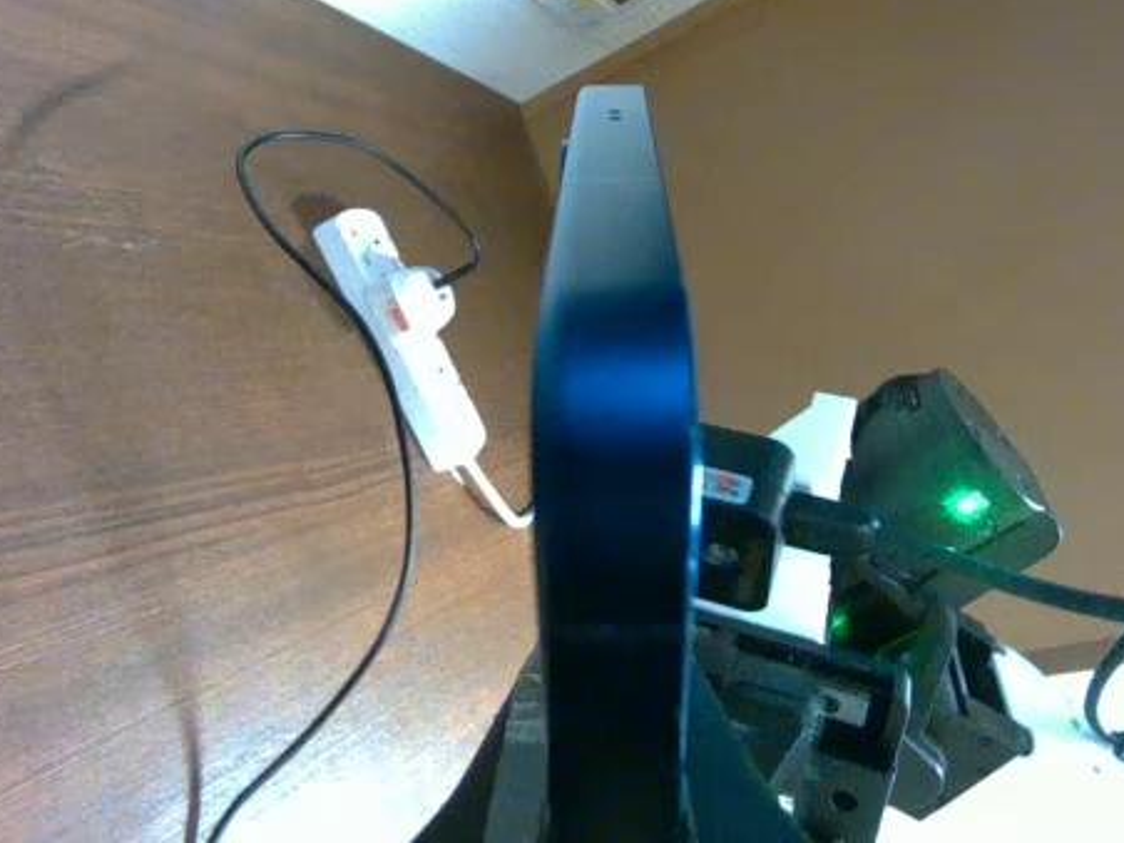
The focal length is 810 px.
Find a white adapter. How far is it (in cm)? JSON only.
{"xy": [406, 307], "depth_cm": 56.8}
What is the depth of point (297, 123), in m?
0.611
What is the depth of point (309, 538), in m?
0.487
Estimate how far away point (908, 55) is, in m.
0.845
